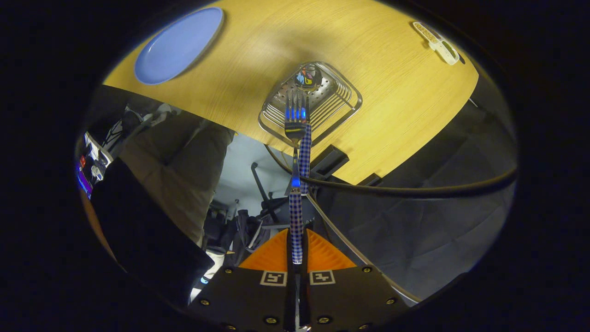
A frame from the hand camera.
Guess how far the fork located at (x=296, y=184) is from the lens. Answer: About 13.0 centimeters.
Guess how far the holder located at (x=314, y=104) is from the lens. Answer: About 22.1 centimeters.
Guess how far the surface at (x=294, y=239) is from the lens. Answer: About 11.7 centimeters.
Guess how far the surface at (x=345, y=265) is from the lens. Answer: About 7.3 centimeters.
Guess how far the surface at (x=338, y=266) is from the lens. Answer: About 7.3 centimeters.
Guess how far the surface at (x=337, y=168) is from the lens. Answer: About 31.6 centimeters.
